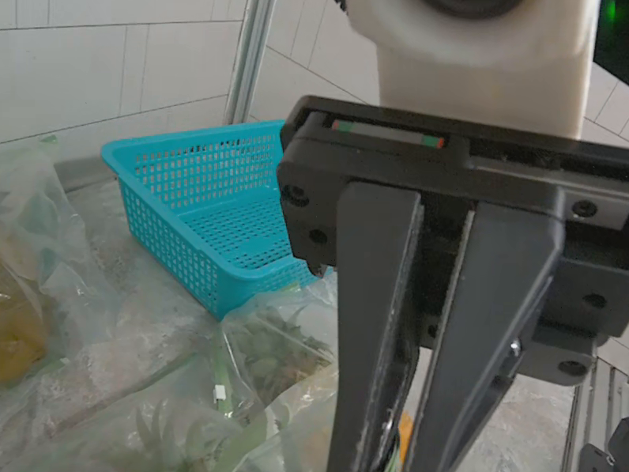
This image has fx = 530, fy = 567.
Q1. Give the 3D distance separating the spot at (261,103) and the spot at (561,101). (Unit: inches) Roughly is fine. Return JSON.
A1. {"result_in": 34}

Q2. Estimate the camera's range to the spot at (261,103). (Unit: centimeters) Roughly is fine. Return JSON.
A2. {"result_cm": 96}

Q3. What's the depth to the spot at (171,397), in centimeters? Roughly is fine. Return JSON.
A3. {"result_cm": 53}

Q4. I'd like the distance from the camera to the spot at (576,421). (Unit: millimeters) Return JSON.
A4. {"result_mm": 670}

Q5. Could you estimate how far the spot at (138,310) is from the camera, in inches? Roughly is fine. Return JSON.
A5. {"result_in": 24}

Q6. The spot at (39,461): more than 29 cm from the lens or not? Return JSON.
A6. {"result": true}

